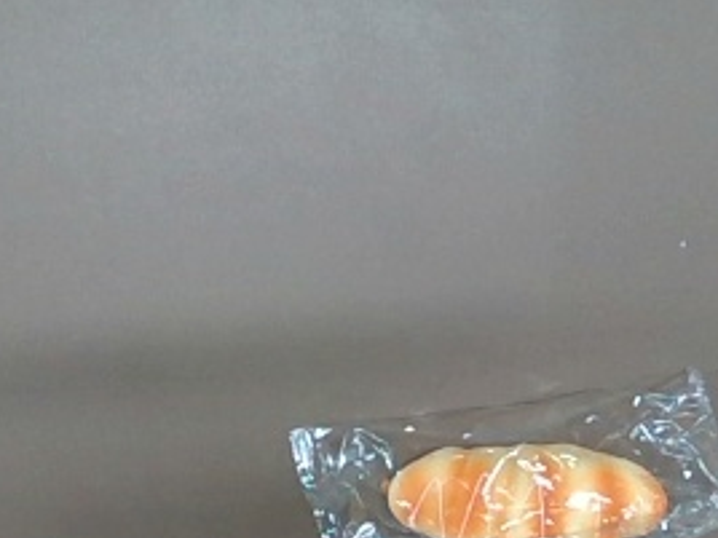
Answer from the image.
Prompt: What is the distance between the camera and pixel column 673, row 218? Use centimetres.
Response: 50.8

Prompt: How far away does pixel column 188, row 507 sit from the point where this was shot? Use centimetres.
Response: 49.7

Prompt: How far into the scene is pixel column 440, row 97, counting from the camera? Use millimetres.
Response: 491

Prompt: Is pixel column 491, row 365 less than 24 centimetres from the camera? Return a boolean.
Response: False

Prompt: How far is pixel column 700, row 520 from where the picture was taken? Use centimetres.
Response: 51.1

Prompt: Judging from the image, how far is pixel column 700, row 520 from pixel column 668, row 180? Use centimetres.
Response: 16.4

